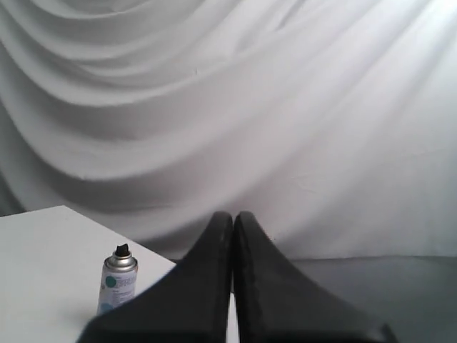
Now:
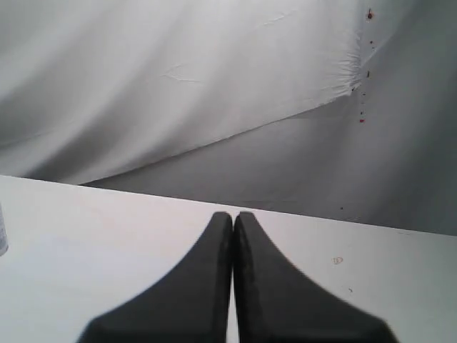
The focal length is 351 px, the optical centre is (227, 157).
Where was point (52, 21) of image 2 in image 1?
[206, 120]
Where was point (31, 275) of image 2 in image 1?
out of view
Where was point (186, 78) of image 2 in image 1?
[310, 190]
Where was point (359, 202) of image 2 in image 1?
out of view
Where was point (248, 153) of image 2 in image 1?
[362, 279]
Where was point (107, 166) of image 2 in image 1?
hidden
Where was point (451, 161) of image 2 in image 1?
out of view
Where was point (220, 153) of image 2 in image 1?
[330, 269]
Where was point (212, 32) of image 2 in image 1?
[345, 154]
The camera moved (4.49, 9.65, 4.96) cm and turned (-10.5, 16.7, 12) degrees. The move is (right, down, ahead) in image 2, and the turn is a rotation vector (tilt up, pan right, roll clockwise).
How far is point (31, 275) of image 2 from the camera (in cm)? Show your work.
In image 1: out of view, so can't triangulate
Estimated depth ≈ 50.1 cm
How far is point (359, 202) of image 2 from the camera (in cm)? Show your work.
In image 1: out of view, so can't triangulate
Estimated depth ≈ 94.6 cm
